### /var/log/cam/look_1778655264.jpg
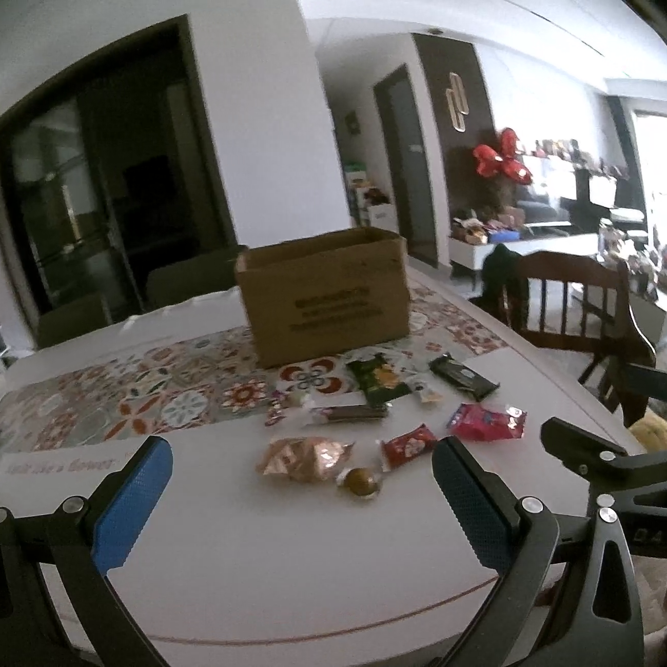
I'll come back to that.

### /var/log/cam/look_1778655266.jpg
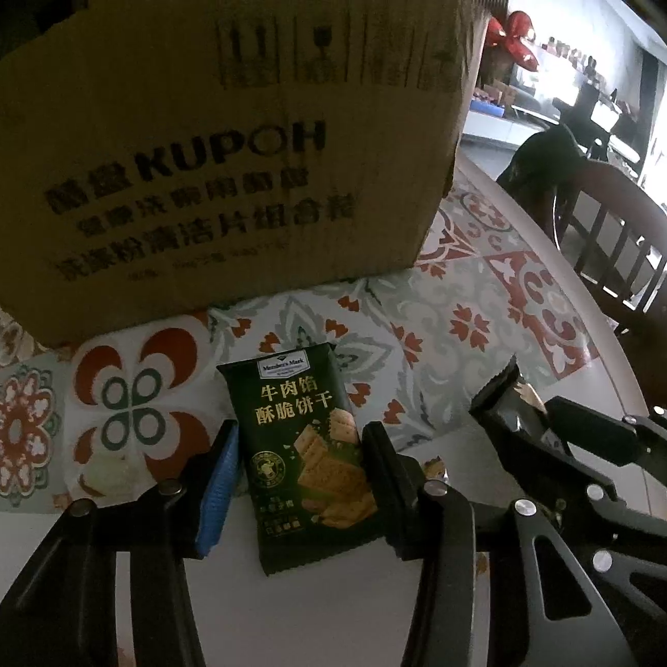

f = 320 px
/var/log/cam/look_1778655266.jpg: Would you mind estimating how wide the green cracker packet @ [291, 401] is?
To grasp the green cracker packet @ [291, 401], the gripper must open about 1.7 inches.
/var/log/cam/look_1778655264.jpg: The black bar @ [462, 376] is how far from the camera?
The black bar @ [462, 376] has a depth from the camera of 13.4 inches.
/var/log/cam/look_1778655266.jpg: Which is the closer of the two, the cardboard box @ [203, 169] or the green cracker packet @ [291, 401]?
Comparing the cardboard box @ [203, 169] and the green cracker packet @ [291, 401], the smaller distance from the camera belongs to the cardboard box.
